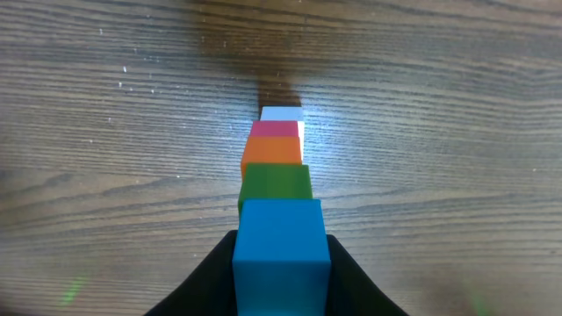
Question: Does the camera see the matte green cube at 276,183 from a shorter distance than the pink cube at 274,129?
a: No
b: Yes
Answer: b

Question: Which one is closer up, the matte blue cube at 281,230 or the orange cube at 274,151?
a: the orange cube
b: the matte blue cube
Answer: b

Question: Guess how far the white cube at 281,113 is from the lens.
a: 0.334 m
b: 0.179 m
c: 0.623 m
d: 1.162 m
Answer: b

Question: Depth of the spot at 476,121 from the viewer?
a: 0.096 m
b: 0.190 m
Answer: b

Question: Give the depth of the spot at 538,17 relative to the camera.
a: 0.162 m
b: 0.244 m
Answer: a

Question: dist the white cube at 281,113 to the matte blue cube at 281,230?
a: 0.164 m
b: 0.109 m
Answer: b

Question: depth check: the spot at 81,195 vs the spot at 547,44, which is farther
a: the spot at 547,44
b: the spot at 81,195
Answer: b

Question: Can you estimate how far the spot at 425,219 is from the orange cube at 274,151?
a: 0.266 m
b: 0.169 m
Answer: b

